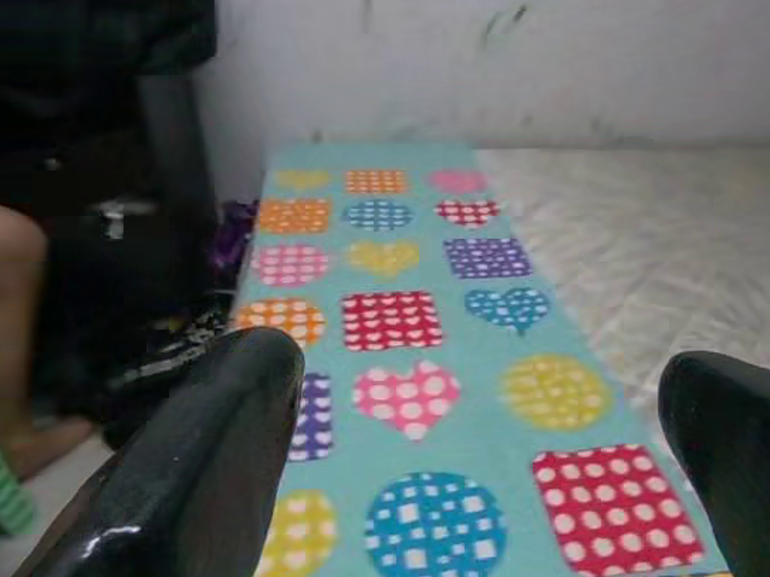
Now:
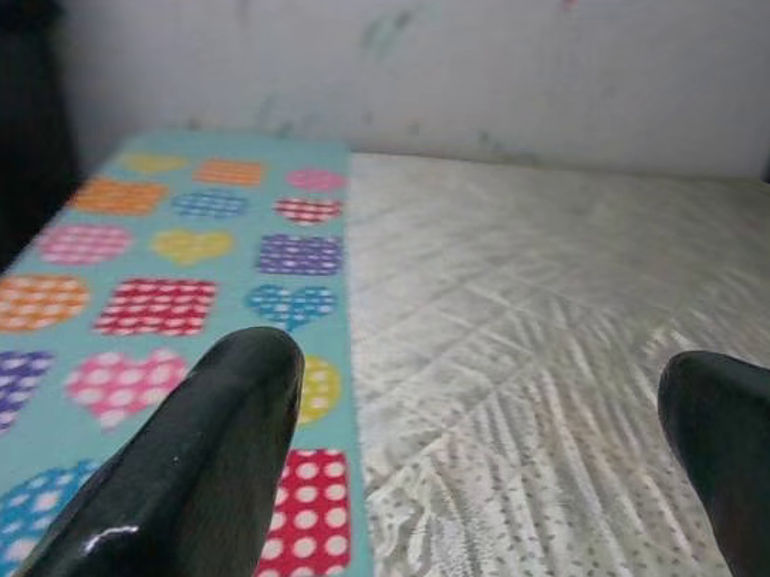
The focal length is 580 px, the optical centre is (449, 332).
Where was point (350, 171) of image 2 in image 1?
[481, 169]
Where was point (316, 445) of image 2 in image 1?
[614, 441]
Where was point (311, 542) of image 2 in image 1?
[662, 532]
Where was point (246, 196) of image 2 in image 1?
[404, 204]
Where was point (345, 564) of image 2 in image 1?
[703, 551]
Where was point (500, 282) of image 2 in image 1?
[684, 268]
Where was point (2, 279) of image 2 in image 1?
[238, 305]
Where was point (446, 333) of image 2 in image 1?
[664, 322]
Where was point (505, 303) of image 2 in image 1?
[701, 288]
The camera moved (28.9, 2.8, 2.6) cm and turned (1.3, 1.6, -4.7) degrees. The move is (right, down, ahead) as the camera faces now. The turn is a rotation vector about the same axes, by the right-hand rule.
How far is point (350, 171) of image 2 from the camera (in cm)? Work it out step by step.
In image 1: (481, 169)
Lens distortion: small
Without the rotation = (481, 169) rotated by (-1.3, -1.6, 4.7) degrees = (477, 186)
Parallax in x = 477 - 350 = 127 px
Pixels from centre = 477 - 449 = 28 px
Depth = (focal length * move right - pixels from centre * move ahead) / parallax = (580 * 28.9 - 28 * 2.6) / 127 = (16762 - 72.8) / 127 = 16689.2 / 127 = 131.4 cm
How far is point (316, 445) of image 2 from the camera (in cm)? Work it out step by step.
In image 1: (614, 441)
Lens distortion: small
Without the rotation = (614, 441) rotated by (-1.3, -1.6, 4.7) degrees = (587, 466)
Parallax in x = 587 - 316 = 271 px
Pixels from centre = 587 - 449 = 138 px
Depth = (focal length * move right - pixels from centre * move ahead) / parallax = (580 * 28.9 - 138 * 2.6) / 271 = (16762 - 358.8) / 271 = 16403.2 / 271 = 60.5 cm
